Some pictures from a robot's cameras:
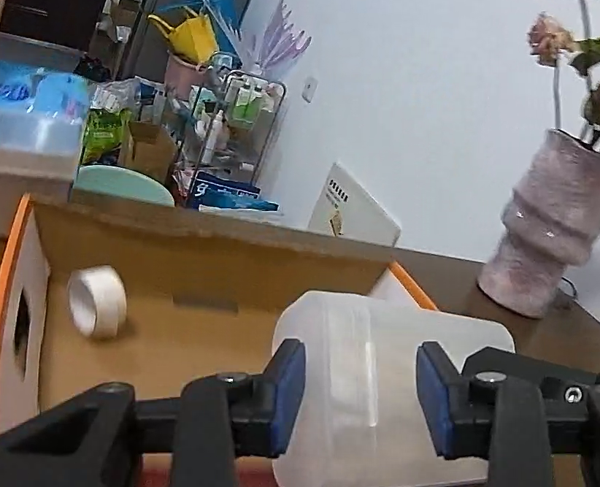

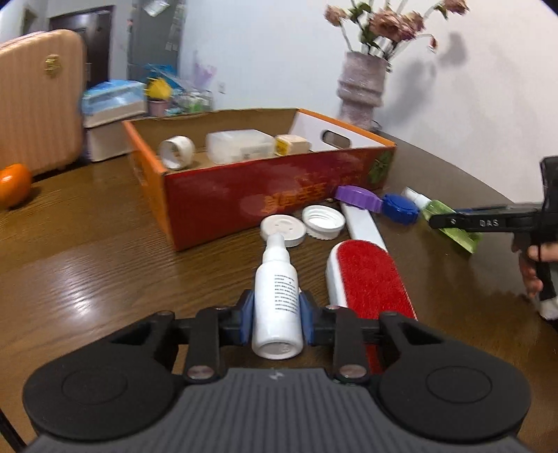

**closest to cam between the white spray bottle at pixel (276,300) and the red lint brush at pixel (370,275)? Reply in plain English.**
The white spray bottle is nearer the lens.

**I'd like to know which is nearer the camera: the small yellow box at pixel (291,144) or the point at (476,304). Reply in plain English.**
Looks like the point at (476,304).

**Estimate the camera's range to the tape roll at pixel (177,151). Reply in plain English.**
0.320 meters or so.

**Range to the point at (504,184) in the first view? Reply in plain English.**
The camera is 1.044 meters from the point at (504,184) in the first view.

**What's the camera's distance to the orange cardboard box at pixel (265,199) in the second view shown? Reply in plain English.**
0.237 meters, roughly.

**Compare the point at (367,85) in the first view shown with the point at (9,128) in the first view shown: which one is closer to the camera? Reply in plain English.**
The point at (9,128) in the first view shown is closest.

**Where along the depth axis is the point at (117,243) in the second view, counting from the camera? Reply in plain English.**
It's 0.203 meters away.

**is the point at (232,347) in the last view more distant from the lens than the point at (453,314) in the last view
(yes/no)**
No.

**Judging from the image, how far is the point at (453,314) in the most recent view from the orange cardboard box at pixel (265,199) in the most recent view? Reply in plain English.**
Somewhere around 0.201 meters.

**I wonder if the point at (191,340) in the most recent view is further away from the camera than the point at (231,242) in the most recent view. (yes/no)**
No.

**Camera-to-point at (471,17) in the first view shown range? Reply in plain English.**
1.197 meters.

